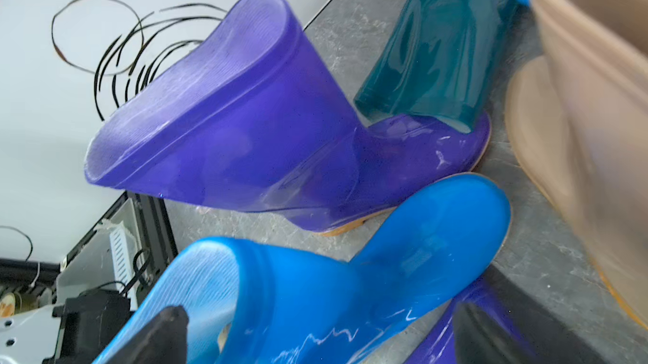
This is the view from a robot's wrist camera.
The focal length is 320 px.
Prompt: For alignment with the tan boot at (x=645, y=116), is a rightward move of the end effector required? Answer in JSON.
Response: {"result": true}

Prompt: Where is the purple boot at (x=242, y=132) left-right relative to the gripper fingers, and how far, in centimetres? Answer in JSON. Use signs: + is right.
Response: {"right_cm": -5.0}

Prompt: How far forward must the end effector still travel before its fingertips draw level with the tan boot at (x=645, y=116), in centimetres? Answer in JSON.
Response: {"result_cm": 2.6}

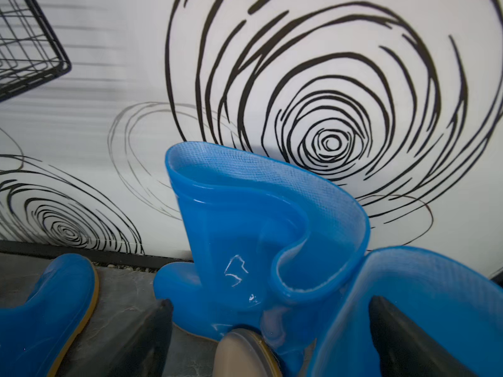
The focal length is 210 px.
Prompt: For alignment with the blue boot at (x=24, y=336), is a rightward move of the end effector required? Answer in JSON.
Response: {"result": false}

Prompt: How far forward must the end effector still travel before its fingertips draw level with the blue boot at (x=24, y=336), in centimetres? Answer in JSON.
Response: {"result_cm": 8.1}

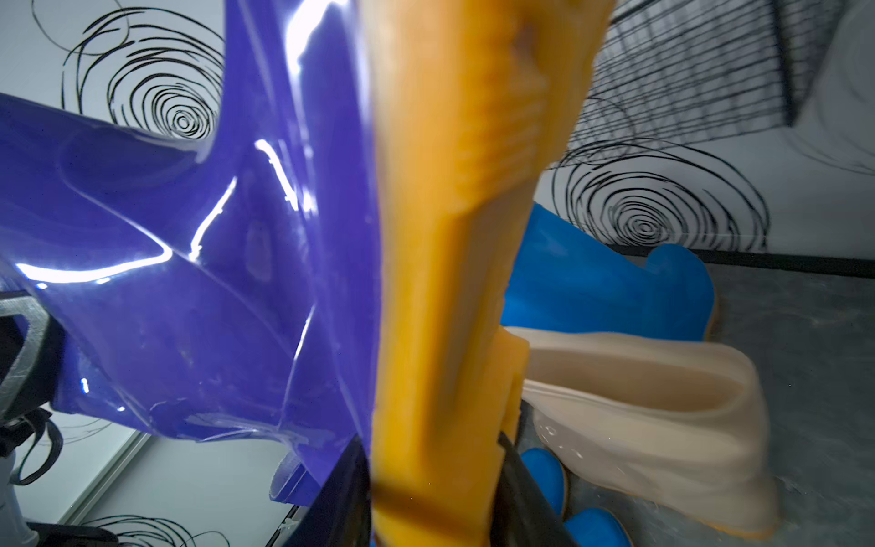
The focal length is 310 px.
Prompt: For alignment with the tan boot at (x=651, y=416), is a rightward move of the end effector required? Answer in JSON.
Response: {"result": true}

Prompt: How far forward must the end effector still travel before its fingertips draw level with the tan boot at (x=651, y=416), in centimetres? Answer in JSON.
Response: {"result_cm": 5.9}

